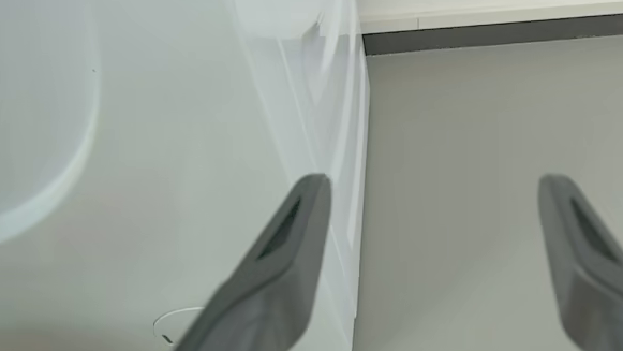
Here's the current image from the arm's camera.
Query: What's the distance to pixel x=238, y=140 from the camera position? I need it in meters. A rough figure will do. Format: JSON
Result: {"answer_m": 0.34}
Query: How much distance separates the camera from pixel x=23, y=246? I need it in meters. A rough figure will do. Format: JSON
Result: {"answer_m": 0.44}
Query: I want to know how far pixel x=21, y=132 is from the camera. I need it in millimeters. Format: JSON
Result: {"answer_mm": 387}
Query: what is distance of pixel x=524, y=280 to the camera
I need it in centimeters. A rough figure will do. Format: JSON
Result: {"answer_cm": 59}
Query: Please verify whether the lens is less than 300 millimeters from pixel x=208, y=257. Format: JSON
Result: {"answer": false}
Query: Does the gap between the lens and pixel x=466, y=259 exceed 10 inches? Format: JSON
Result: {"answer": true}
